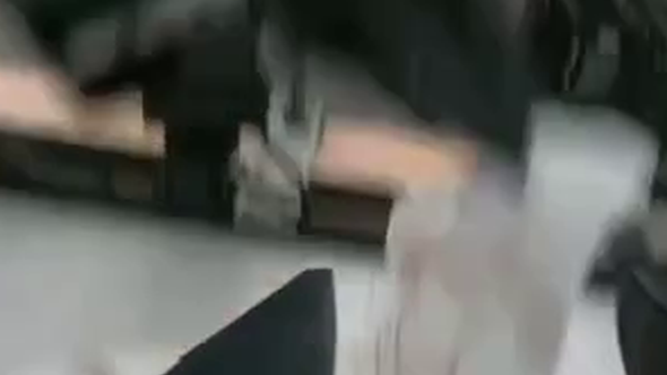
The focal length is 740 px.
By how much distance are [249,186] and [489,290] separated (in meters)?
0.419

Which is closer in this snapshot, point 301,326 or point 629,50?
point 301,326

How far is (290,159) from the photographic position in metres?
0.635

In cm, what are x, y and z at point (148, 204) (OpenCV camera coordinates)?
(-14.0, 1.3, 57.9)

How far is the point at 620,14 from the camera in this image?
2.097m

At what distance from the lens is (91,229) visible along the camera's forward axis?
0.563 meters

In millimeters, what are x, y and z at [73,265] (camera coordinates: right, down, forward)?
(-179, 54, 530)

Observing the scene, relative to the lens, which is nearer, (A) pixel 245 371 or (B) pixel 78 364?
(A) pixel 245 371

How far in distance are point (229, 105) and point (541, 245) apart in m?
0.380

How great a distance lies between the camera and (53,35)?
168mm

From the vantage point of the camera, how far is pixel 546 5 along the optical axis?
2.177 m

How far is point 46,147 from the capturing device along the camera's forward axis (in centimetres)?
60.1

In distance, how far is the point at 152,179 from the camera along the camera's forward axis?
0.592 metres

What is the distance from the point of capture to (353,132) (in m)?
0.712

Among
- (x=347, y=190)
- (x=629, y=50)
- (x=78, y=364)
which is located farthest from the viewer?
(x=629, y=50)

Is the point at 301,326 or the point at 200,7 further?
the point at 200,7

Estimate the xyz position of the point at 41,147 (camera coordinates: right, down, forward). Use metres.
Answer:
(-0.227, -0.031, 0.599)

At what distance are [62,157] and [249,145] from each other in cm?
14.5

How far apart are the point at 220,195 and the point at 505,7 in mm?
423

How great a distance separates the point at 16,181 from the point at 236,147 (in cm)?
16.5

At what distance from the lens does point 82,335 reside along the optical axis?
48.3 cm

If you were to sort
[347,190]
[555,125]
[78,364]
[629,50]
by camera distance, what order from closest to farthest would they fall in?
[555,125], [78,364], [347,190], [629,50]

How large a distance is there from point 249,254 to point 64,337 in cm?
14.2
